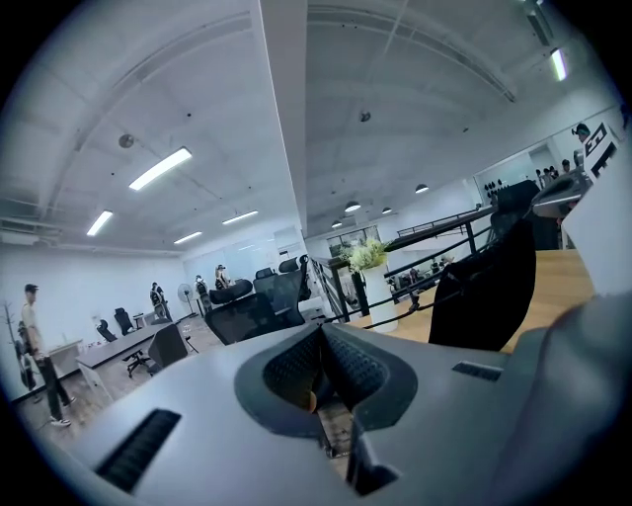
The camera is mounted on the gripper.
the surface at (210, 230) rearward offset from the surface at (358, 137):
1.82 m
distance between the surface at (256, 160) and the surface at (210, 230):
3.31 m
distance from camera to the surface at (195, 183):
2.83 m
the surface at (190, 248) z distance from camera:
4.43 m
